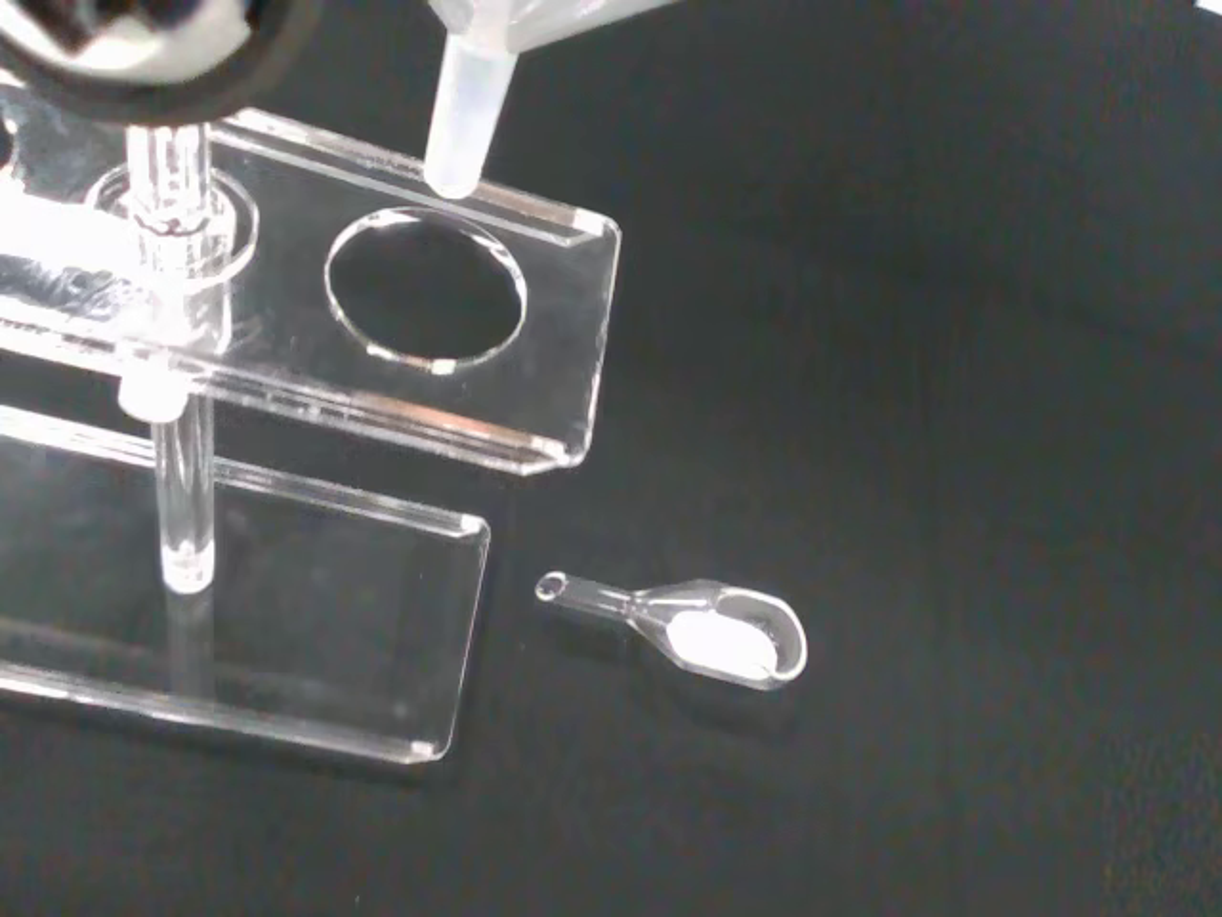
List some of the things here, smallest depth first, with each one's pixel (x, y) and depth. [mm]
1. clear glass tube: [168, 169], 250 mm
2. clear acrylic rack: [258, 260], 259 mm
3. white powder: [737, 648], 447 mm
4. clear glass weighing scoop: [751, 639], 449 mm

